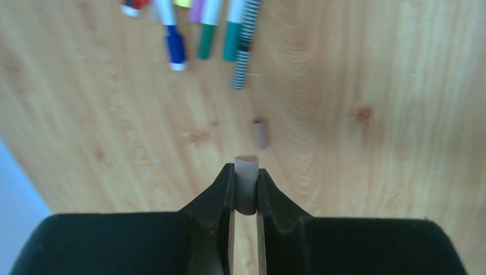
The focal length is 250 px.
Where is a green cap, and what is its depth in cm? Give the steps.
Pixel: (208, 28)
Edge pixels: (204, 59), (208, 24)
Size in the image = sqrt((208 - 204)^2 + (59 - 24)^2) = 35 px
Physical size: about 2.9 cm
Depth = focal length * physical size / size in the image = 250 * 2.9 / 35 = 20.7 cm
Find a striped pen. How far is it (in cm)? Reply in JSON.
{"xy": [247, 34], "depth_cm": 19.7}
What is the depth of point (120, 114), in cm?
30.2
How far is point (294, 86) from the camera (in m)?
0.212
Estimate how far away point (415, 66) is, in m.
0.175
